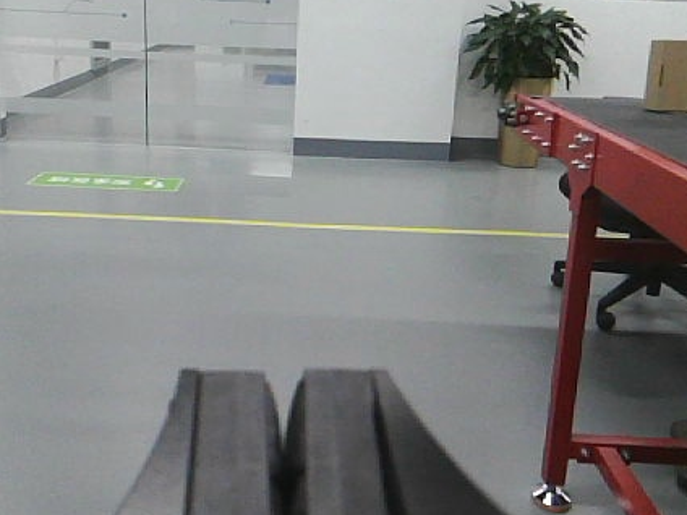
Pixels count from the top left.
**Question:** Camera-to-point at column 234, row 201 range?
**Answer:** 12.3 feet

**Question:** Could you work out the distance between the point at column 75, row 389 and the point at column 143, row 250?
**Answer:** 3.5 feet

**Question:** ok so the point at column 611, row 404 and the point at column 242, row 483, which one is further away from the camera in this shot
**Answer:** the point at column 611, row 404

